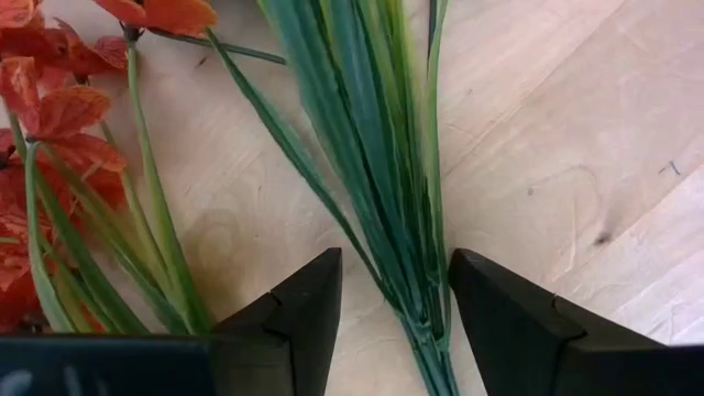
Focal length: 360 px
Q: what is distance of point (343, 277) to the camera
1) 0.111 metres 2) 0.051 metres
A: 1
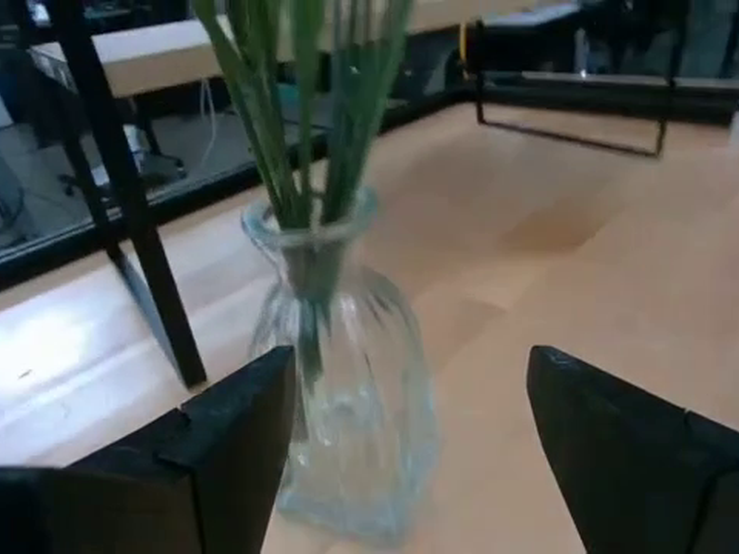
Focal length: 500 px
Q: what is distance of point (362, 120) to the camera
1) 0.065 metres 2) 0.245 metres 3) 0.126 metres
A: 3
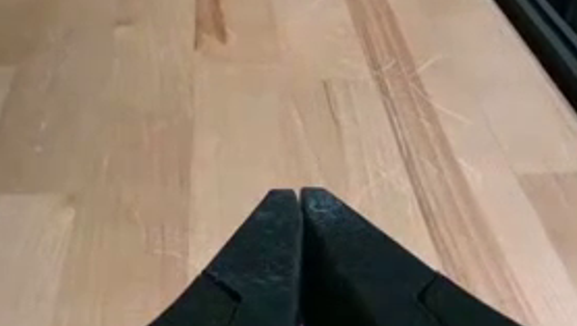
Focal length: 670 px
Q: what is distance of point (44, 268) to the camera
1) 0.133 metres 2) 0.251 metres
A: 2
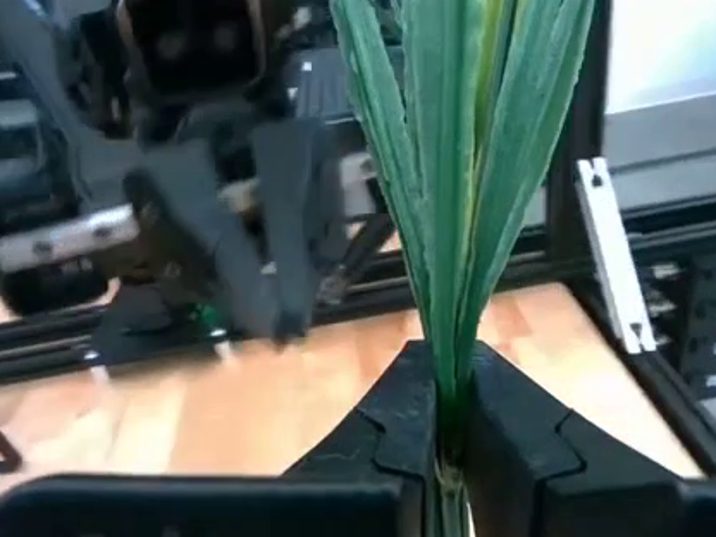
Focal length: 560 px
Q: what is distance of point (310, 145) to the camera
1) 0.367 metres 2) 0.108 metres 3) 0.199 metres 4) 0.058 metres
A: 3
